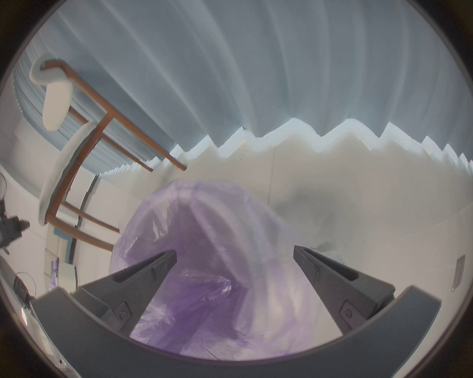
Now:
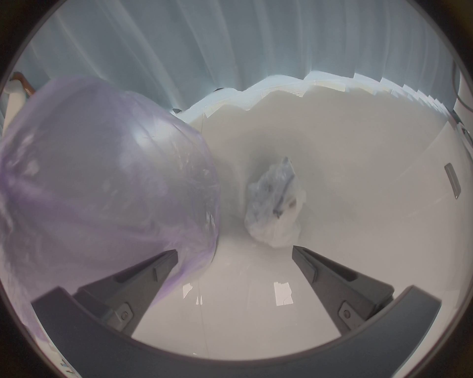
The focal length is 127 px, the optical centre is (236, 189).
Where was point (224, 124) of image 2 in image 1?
[298, 175]
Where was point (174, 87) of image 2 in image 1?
[253, 115]
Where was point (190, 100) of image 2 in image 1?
[265, 129]
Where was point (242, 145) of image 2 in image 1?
[312, 208]
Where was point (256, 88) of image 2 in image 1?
[333, 135]
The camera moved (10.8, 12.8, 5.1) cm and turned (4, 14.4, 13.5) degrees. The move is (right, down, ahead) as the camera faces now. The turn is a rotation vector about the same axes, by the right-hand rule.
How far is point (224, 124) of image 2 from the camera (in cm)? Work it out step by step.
In image 1: (298, 175)
Lens distortion: too large to triangulate
Depth ≈ 31.5 cm
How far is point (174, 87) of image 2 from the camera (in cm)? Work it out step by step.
In image 1: (253, 115)
Lens distortion: too large to triangulate
Depth ≈ 31.3 cm
